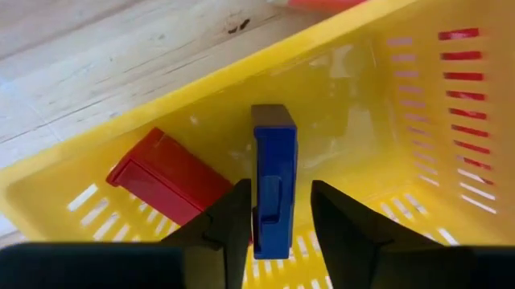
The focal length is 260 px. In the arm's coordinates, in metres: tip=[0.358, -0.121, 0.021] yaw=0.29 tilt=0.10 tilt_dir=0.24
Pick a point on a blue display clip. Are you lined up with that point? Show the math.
Blue display clip: at (274, 124)
Going straight down, the gripper lands at: (283, 190)
Error right in the picture: about -0.005 m
Error up in the picture: about 0.031 m
Picture right, in the arm's axes = (cos(yaw), sin(yaw)) = (cos(0.29), sin(0.29)) = (0.958, 0.286)
Picture up, in the arm's axes = (-sin(yaw), cos(yaw)) = (-0.286, 0.958)
Move = error right * picture right + error up * picture up = -0.005 * (0.958, 0.286) + 0.031 * (-0.286, 0.958) = (-0.014, 0.028) m
Goal = tip + move = (0.358, -0.121) + (-0.014, 0.028) = (0.344, -0.093) m
Length of the move = sqrt((-0.014)^2 + 0.028^2) = 0.031 m
Lined up (within 0.02 m)? 0.031 >= 0.02, so no
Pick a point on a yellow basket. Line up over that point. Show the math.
Yellow basket: at (392, 83)
Going straight down, the gripper lands at: (283, 190)
Error right in the picture: about 0.054 m
Error up in the picture: about 0.040 m
Picture right, in the arm's axes = (cos(yaw), sin(yaw)) = (cos(0.29), sin(0.29)) = (0.958, 0.286)
Picture up, in the arm's axes = (-sin(yaw), cos(yaw)) = (-0.286, 0.958)
Move = error right * picture right + error up * picture up = 0.054 * (0.958, 0.286) + 0.040 * (-0.286, 0.958) = (0.040, 0.054) m
Goal = tip + move = (0.358, -0.121) + (0.040, 0.054) = (0.398, -0.067) m
Length of the move = sqrt(0.040^2 + 0.054^2) = 0.067 m
Already lined up (within 0.02 m)? 0.067 >= 0.02, so no
